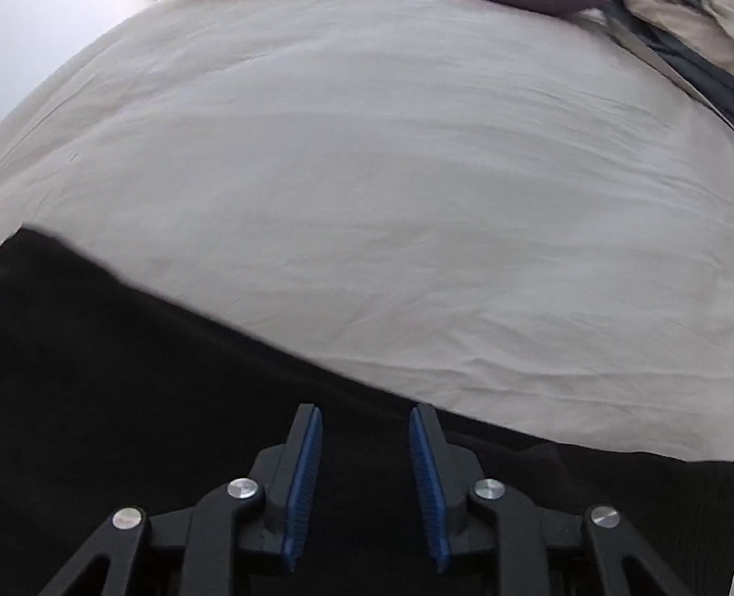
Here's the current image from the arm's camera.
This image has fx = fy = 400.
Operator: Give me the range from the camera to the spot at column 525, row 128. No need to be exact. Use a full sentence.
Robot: The depth at the spot at column 525, row 128 is 352 mm.
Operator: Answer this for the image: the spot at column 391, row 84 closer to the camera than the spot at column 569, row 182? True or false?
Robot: false
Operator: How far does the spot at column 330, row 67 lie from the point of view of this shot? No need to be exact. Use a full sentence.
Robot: The spot at column 330, row 67 has a depth from the camera of 401 mm.
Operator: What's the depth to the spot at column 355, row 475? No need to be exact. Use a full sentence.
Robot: The spot at column 355, row 475 appears at a camera distance of 176 mm.
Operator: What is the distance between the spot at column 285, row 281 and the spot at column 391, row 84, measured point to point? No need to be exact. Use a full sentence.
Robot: Measured in 3D, the distance from the spot at column 285, row 281 to the spot at column 391, row 84 is 280 mm.
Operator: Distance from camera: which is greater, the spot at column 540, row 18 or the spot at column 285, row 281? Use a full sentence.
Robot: From the camera's viewpoint, the farther of the spot at column 540, row 18 and the spot at column 285, row 281 is the spot at column 540, row 18.
